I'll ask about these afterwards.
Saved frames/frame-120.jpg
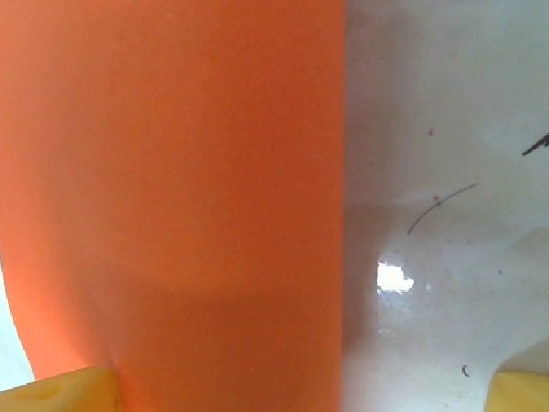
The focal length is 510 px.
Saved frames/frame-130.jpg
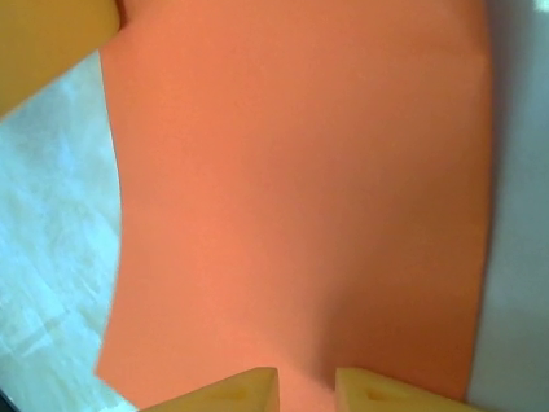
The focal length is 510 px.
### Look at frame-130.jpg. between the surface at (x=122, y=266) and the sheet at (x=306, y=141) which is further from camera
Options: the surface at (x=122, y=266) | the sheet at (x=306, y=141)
the surface at (x=122, y=266)

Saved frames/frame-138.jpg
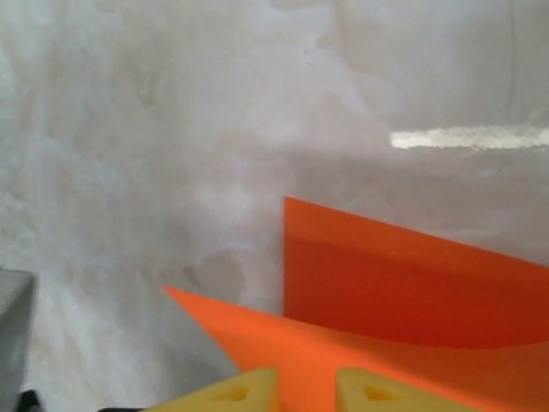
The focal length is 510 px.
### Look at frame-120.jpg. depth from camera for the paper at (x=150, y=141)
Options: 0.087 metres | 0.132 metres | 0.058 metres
0.087 metres

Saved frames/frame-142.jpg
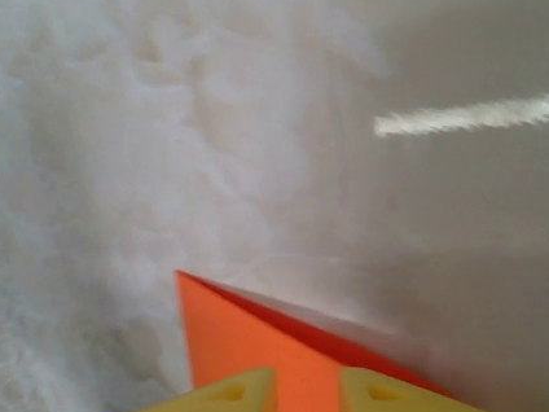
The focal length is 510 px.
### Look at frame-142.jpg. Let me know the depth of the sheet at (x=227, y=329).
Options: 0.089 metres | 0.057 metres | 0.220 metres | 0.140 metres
0.140 metres

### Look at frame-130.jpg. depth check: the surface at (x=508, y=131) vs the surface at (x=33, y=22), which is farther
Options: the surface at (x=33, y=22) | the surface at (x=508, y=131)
the surface at (x=33, y=22)

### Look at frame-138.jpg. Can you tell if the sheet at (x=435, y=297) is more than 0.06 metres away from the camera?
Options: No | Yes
Yes

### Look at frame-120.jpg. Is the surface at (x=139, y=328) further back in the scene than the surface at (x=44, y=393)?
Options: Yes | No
Yes

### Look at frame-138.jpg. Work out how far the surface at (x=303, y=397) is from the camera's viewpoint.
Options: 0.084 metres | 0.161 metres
0.161 metres

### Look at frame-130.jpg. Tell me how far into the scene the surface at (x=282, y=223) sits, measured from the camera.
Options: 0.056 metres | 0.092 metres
0.092 metres

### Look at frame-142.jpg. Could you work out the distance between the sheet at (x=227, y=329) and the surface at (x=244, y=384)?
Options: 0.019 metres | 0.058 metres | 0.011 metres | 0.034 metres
0.058 metres

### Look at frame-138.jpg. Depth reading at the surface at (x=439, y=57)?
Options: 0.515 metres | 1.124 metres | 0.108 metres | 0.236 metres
0.108 metres

